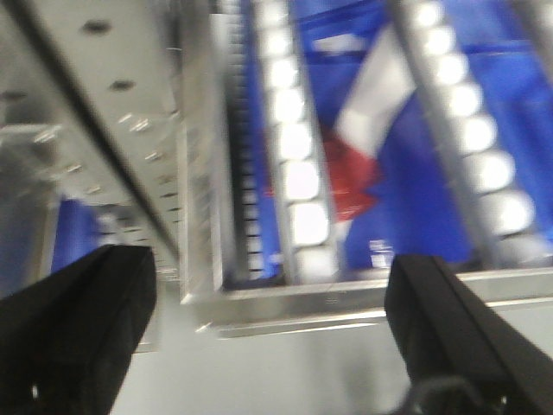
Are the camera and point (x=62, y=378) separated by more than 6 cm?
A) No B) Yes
B) Yes
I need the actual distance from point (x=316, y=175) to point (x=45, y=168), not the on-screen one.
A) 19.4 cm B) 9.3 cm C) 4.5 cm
A) 19.4 cm
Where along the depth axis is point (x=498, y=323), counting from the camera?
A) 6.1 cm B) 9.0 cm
B) 9.0 cm
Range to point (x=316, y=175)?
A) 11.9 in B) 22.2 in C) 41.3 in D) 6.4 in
A) 11.9 in
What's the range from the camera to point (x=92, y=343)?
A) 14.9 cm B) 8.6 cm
B) 8.6 cm
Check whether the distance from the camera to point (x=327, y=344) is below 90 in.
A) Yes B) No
A) Yes
